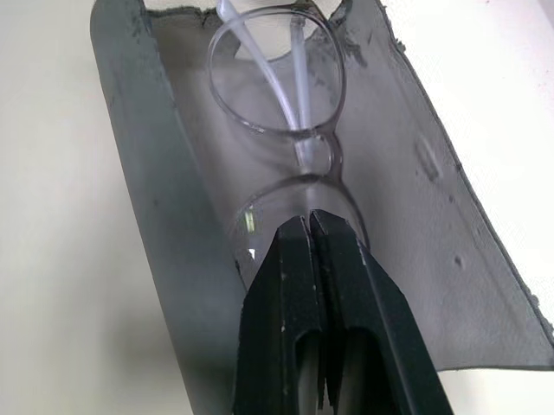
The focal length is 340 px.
[request] Which one is more in the foreground, the spot at pixel (93, 322) or the spot at pixel (292, 181)?
[reply] the spot at pixel (93, 322)
[request] What's the depth to the spot at pixel (122, 113)? A rough figure will do.
[reply] about 10 centimeters
[request] How far is the spot at pixel (45, 261) from me, looking through this camera? A rough figure will do.
[reply] about 10 centimeters
[request] how far away is the spot at pixel (259, 55) from the camera in this shot
A rough figure will do.
[reply] about 14 centimeters
[request] In the actual world, the spot at pixel (45, 261) is how far from the spot at pixel (93, 322)? A rough figure will do.
[reply] about 2 centimeters
[request] what is distance of the spot at pixel (312, 47) to the camera
A rough figure will do.
[reply] about 15 centimeters
[request] How far from the camera would you say the spot at pixel (383, 72) is? A rough figure will do.
[reply] about 14 centimeters
